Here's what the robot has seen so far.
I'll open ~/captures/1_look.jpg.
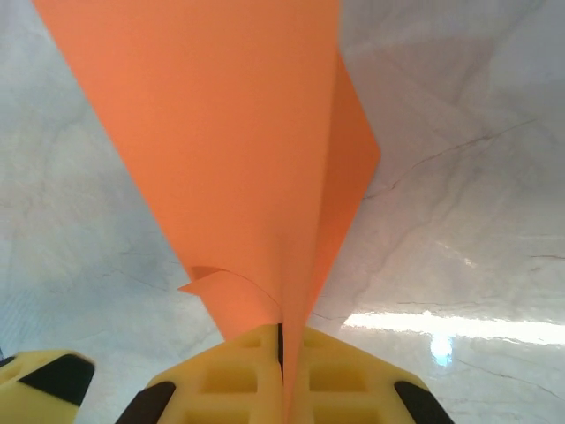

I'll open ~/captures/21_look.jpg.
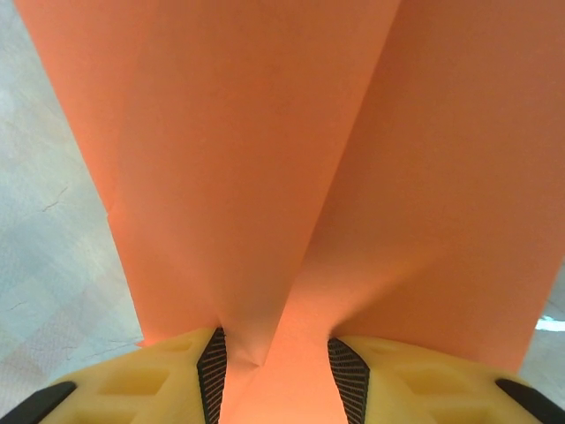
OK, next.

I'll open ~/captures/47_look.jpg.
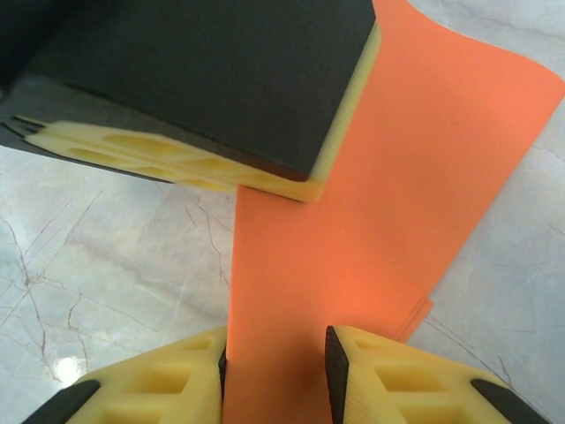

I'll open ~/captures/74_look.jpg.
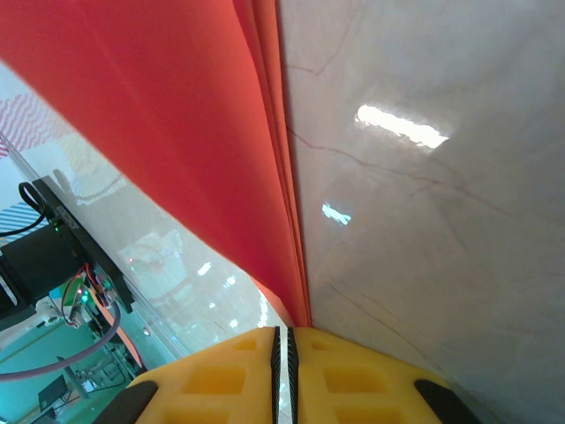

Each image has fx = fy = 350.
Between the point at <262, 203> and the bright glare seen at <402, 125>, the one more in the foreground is the bright glare seen at <402, 125>.
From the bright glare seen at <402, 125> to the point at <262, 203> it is 3.2 cm.
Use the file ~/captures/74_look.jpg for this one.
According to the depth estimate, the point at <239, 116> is 6.1 cm from the camera.
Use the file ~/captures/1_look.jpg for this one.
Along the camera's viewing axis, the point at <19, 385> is 14.2 cm out.
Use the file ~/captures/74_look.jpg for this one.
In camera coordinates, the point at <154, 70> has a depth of 6.7 cm.
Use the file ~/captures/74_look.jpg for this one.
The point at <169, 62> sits 6.3 cm from the camera.
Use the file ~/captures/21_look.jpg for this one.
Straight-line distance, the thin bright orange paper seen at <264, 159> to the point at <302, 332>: 4.8 cm.
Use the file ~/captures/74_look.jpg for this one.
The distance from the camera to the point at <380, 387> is 6.5 cm.
